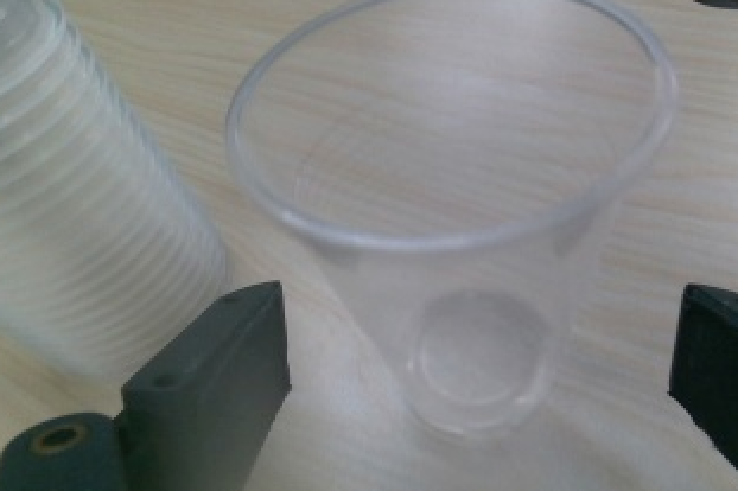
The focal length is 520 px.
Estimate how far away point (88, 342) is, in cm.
14.8
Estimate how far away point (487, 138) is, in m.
0.214
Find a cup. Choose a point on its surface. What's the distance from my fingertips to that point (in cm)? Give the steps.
Where the fingertips would meet: pixel (474, 309), depth ~ 11.2 cm
Cup: pixel (79, 250), depth ~ 13.0 cm
Ahead = object depth - fingertip depth = 13.0 - 11.2 = 1.8 cm
Right of the fingertips ~ -9.8 cm
Down from the fingertips ~ -1.4 cm
Total distance = sqrt(ahead**2 + right**2 + down**2) = sqrt(1.8**2 + (-9.8)**2 + (-1.4)**2) = 10.1 cm
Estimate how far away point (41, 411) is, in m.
0.162
